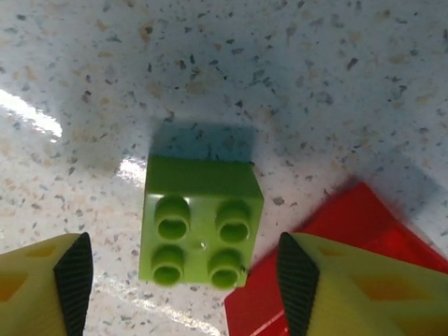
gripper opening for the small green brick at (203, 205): 3.1 cm.
